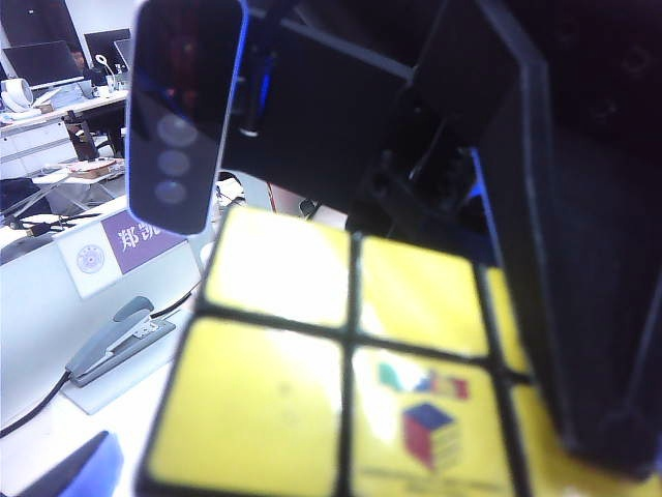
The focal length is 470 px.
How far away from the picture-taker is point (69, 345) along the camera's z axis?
587 millimetres

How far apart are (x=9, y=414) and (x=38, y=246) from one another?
0.193 m

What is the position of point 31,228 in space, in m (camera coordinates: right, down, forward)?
(-0.569, -0.040, 0.872)

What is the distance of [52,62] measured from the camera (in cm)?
422.0

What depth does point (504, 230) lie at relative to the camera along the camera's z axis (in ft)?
0.231

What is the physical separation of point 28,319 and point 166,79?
0.544 meters

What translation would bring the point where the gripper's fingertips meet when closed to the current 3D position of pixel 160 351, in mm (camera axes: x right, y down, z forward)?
(-221, 93, 512)

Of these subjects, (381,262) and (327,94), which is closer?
(381,262)

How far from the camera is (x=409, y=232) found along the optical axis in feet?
0.444

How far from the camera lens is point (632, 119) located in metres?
0.096

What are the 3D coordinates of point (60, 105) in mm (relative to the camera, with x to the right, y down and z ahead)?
(-2416, -1251, 4081)

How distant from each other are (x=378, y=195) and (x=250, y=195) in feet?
2.087

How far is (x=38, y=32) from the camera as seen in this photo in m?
4.484

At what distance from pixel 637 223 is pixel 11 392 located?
0.650 metres

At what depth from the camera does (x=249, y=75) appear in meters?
0.126

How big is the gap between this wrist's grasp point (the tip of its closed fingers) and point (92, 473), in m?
0.036

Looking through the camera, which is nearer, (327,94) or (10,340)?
(327,94)

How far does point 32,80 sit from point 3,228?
4053 mm

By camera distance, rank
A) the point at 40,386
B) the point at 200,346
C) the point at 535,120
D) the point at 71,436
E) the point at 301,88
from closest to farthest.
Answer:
the point at 200,346, the point at 535,120, the point at 301,88, the point at 71,436, the point at 40,386

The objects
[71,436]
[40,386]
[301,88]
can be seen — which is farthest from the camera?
[40,386]

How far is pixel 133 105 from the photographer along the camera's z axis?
0.389 ft

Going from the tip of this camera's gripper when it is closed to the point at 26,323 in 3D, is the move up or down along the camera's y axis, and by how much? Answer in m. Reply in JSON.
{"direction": "down", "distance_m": 0.047}

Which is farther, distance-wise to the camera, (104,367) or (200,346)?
(104,367)

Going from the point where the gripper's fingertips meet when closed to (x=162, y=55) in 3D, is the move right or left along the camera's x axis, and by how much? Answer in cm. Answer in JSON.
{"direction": "left", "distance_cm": 3.3}

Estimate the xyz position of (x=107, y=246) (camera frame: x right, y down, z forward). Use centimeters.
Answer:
(-30.0, -0.4, 60.8)

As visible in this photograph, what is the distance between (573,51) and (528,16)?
0.45 inches

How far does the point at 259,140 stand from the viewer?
5.47 inches
